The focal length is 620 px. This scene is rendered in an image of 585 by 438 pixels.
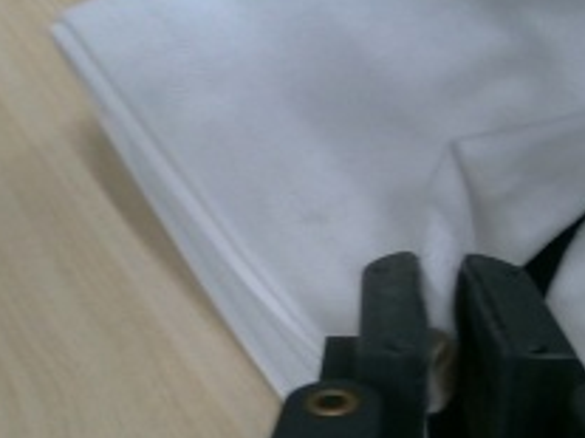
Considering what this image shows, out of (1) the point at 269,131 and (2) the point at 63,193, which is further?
(2) the point at 63,193

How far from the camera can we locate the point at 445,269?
0.343 ft

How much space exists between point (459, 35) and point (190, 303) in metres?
0.097

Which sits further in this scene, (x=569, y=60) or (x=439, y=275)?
(x=569, y=60)

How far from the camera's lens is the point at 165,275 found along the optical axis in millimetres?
163

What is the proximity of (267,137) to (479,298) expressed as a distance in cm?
8.0

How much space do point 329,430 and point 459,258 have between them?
2.17 inches

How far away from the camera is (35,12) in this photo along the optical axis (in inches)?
9.19

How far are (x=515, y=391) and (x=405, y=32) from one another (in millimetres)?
116

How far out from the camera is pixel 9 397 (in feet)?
0.498

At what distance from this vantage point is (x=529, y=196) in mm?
125

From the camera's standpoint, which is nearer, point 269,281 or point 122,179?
point 269,281

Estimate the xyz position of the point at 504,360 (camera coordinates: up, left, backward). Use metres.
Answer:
(-0.017, -0.025, -0.070)

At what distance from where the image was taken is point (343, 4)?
0.170 m

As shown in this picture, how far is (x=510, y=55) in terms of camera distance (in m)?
0.150

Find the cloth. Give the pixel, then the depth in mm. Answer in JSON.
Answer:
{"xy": [349, 105], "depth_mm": 153}

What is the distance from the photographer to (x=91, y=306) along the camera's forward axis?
0.530ft

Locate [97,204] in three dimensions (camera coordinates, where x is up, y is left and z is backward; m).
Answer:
(0.004, 0.053, -0.180)
